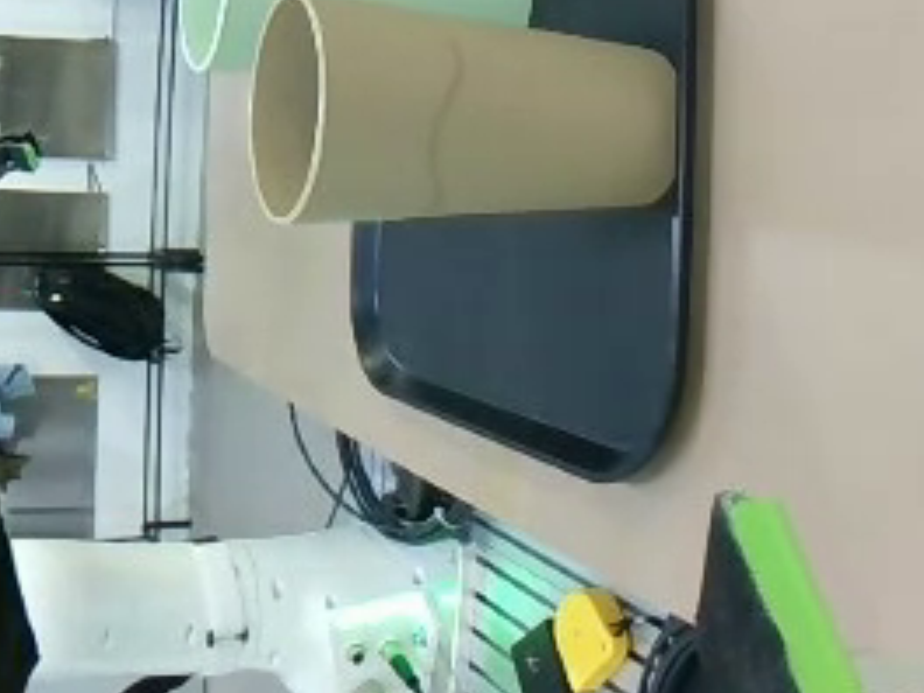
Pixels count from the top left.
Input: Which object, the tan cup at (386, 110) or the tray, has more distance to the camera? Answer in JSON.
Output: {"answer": "tray"}
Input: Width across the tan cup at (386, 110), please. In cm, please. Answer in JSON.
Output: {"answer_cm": 6.9}
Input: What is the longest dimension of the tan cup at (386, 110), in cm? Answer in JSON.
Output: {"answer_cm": 16.6}
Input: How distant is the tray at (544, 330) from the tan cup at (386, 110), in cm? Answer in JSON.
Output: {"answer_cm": 20.3}
